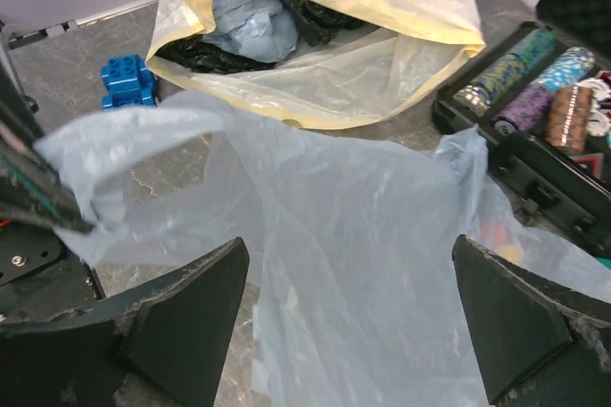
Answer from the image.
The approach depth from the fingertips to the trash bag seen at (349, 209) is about 17 centimeters.
